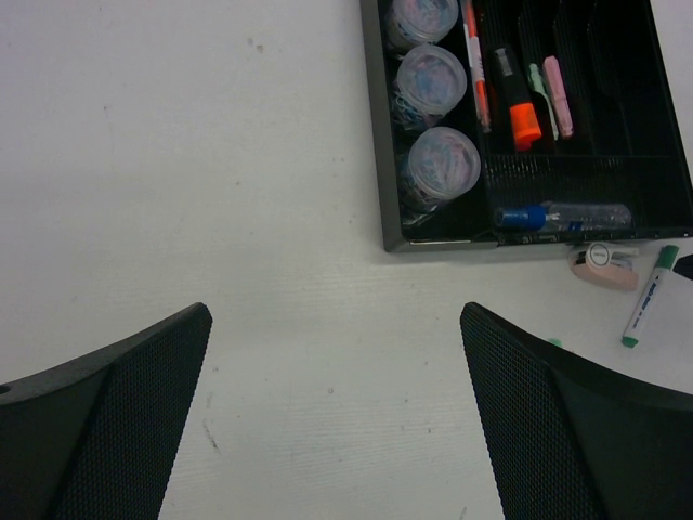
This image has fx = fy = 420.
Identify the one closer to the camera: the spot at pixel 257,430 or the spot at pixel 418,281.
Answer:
the spot at pixel 257,430
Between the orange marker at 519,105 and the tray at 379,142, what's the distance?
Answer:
14.0 cm
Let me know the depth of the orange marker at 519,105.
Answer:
39.2 cm
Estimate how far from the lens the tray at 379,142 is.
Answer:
37.0 cm
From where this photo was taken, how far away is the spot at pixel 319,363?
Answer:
34.7 cm
